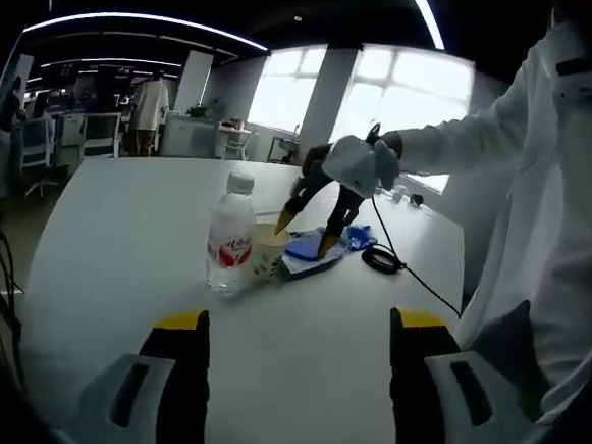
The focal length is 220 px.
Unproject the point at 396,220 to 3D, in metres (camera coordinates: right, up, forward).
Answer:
(0.480, 0.003, 0.945)

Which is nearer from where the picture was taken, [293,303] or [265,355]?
[265,355]

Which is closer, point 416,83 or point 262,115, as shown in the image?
point 416,83

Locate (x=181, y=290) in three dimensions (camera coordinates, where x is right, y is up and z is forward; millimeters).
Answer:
(-167, -100, 271)

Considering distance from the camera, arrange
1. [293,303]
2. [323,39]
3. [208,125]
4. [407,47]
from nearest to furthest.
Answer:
1. [293,303]
2. [208,125]
3. [407,47]
4. [323,39]

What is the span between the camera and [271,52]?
12.094ft

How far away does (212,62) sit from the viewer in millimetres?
4794

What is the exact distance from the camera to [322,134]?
3051mm

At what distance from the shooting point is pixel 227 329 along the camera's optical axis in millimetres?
243

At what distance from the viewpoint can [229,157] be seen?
2832mm

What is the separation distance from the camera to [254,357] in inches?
8.52

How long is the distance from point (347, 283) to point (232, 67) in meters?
6.431

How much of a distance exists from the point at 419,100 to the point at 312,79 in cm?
191.3

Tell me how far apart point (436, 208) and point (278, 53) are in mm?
4247

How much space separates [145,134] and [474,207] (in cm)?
386.1

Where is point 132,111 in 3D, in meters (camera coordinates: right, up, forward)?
(-1.975, 1.306, 1.766)

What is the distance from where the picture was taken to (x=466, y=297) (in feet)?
5.930

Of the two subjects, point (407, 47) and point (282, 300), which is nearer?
point (282, 300)

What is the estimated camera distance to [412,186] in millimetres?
2238

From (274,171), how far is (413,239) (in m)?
0.754

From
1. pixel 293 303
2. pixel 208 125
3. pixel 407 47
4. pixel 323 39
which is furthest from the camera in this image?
pixel 323 39

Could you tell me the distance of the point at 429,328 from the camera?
0.077 metres

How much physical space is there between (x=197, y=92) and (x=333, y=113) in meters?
4.099
